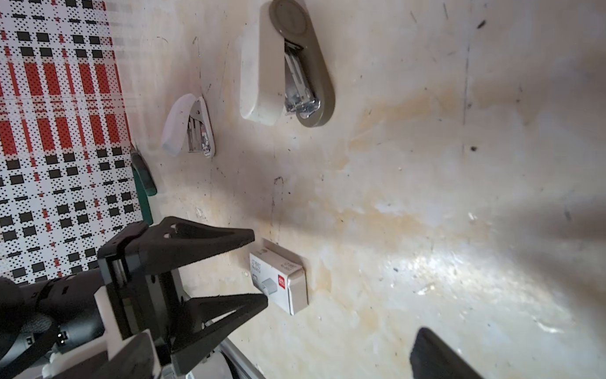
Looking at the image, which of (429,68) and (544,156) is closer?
(544,156)

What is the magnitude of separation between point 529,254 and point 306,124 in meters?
0.115

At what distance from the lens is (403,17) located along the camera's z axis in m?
0.127

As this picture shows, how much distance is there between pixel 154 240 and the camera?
0.657ft

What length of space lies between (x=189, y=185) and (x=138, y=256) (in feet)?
0.715

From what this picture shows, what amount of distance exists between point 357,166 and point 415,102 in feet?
0.142

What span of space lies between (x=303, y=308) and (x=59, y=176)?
72.5 cm

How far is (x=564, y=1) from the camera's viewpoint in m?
0.091

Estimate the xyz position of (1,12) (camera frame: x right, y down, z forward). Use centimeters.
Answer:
(-65.2, -35.6, 57.7)

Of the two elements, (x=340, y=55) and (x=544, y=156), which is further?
(x=340, y=55)

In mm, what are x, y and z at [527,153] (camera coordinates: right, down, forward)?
(75, -12, 105)

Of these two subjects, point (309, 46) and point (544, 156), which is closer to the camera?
point (544, 156)

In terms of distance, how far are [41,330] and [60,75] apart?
69.5 cm

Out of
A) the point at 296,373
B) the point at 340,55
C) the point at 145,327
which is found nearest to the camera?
the point at 340,55

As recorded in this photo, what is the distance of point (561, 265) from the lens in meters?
0.104

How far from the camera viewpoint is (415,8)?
122 mm

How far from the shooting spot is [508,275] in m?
0.117

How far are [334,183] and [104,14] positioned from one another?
0.845m

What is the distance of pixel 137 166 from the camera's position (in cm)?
59.5

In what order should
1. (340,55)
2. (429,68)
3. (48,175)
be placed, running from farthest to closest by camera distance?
(48,175)
(340,55)
(429,68)

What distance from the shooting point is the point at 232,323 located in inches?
8.85

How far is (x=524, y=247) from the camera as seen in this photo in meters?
0.111

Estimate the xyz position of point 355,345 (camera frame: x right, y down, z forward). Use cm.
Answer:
(3.2, 9.2, 19.1)
